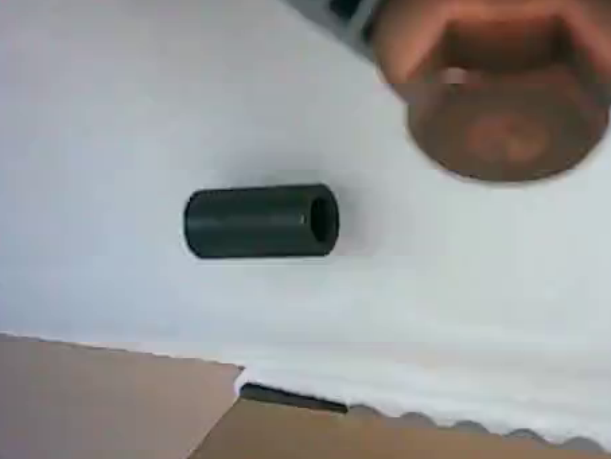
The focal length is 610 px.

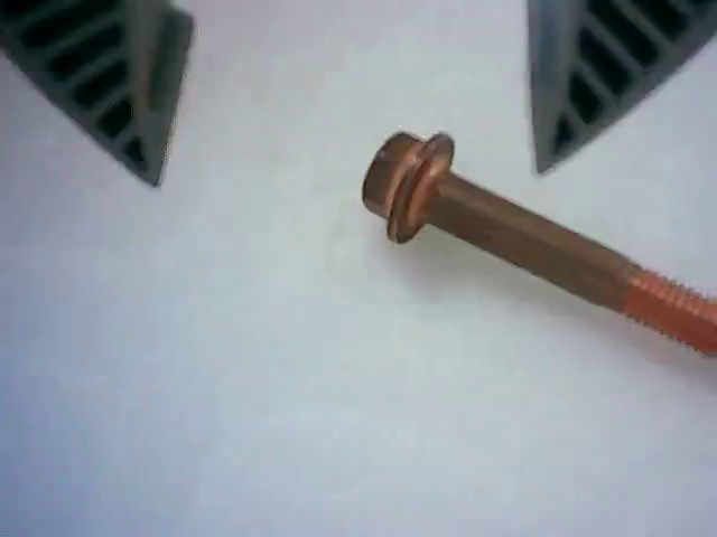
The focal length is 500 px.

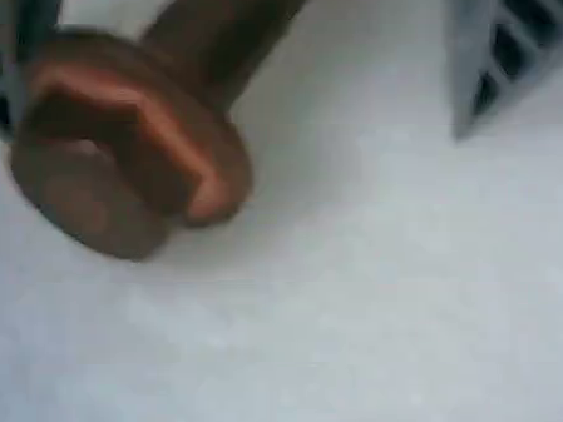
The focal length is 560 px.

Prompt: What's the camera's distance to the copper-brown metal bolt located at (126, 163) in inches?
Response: 3.1 in

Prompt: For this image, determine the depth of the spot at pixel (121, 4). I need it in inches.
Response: 4.8 in

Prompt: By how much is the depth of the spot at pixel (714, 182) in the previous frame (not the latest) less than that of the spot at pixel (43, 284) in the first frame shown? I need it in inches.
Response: 1.4 in

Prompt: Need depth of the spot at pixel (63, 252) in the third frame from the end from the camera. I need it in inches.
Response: 9.6 in

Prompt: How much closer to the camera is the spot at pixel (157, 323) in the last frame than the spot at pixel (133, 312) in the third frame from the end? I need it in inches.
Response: 3.4 in

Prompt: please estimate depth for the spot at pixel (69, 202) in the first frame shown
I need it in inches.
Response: 9.6 in

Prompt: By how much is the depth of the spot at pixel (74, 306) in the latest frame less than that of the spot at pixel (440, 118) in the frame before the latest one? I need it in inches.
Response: 2.0 in

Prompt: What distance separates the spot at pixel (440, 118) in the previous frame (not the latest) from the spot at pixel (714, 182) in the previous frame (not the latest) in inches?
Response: 4.6 in

